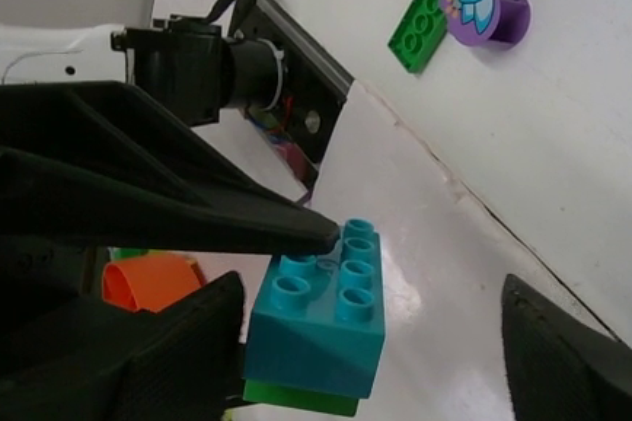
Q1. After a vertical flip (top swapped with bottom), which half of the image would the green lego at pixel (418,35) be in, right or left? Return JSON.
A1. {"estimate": "right"}

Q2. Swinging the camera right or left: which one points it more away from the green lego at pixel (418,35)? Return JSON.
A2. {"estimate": "left"}

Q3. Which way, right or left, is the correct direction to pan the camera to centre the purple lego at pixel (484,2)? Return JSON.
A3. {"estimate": "right"}

